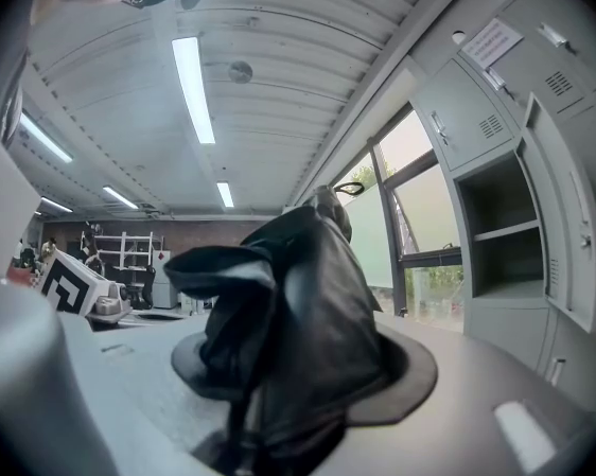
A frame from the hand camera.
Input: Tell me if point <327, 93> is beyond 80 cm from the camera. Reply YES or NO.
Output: YES
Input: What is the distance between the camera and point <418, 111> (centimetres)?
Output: 48.5 cm
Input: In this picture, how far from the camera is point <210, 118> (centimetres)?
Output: 128.2 cm
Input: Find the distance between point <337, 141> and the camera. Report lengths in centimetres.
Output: 194.2 cm
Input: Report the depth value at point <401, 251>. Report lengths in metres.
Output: 1.422 m
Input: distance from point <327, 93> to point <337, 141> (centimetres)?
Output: 65.7 cm
